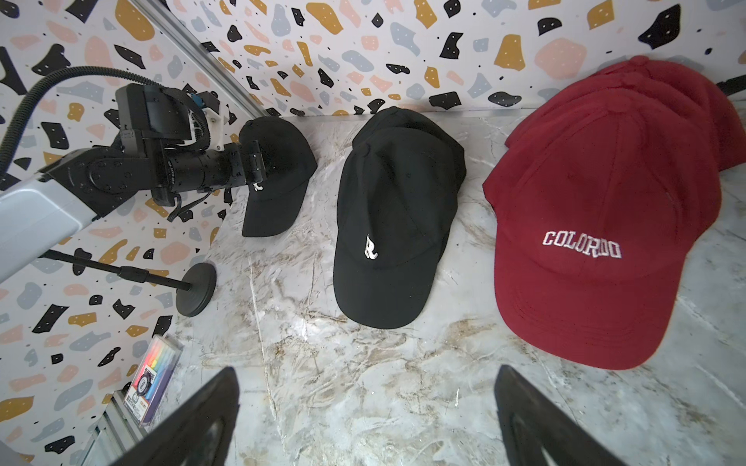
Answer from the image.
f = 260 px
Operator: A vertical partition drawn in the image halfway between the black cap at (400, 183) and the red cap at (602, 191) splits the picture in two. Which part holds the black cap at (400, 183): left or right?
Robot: left
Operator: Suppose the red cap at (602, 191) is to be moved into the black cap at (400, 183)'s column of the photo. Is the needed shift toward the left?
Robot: yes
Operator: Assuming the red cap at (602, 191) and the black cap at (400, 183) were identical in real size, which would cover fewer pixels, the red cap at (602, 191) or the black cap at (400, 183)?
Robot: the black cap
